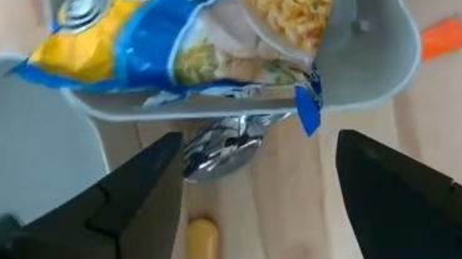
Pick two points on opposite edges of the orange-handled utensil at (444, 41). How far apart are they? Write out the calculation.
True size ~ 1.7 cm
Opposite edges: (438, 23), (448, 53)
Apparent size = sqrt((448 - 438)**2 + (53 - 23)**2) = 32 px
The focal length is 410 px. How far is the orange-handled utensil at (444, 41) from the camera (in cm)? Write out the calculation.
Depth = focal length * true size / apparent size = 410 * 1.7 / 32 = 21.8 cm
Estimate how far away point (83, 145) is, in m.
0.250
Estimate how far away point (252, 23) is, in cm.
13.7
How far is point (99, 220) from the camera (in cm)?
6.1
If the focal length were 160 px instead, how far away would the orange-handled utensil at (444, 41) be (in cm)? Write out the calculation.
Depth = focal length * true size / apparent size = 160 * 1.7 / 32 = 8.5 cm
